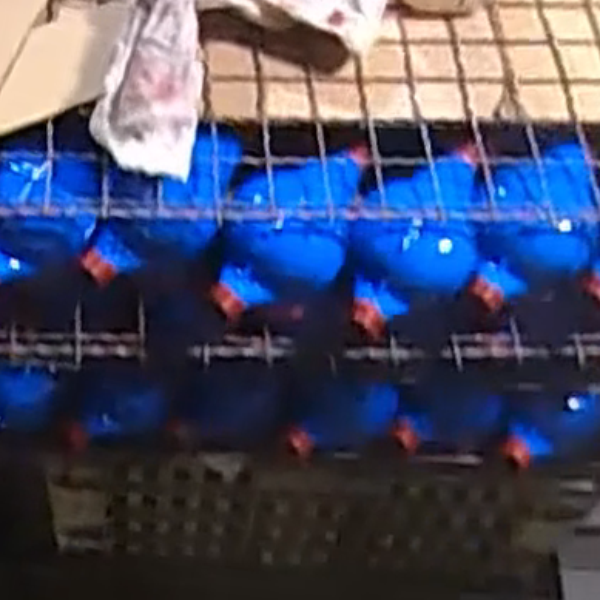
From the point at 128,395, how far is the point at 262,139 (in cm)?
24.1

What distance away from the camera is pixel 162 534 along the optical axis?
111.3 cm

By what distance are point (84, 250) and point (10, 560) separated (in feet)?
1.922

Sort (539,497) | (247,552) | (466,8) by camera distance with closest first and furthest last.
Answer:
(466,8) < (539,497) < (247,552)

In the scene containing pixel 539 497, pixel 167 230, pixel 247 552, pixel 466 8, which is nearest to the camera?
pixel 167 230

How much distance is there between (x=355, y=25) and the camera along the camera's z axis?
30.07 inches

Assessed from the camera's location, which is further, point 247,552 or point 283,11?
point 247,552

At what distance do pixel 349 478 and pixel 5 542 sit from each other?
42.7cm

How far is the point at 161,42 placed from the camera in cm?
71.0

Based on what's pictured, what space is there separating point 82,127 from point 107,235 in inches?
2.89

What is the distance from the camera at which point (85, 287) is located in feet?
2.454

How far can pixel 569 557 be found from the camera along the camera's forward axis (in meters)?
1.440

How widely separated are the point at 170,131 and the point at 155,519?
1.585 ft

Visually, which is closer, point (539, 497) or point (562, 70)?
point (562, 70)

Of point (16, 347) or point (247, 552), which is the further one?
point (247, 552)

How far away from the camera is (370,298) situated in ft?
2.417

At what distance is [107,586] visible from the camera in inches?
48.31

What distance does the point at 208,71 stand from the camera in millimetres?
780

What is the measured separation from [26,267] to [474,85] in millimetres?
333

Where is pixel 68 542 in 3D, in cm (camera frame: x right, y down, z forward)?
(-23.2, 24.1, 113.7)

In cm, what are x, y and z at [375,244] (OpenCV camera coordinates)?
(4.9, -3.7, 74.1)

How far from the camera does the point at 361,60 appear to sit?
0.782 meters

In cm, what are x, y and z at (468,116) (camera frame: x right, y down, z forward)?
(11.5, -12.7, 77.7)
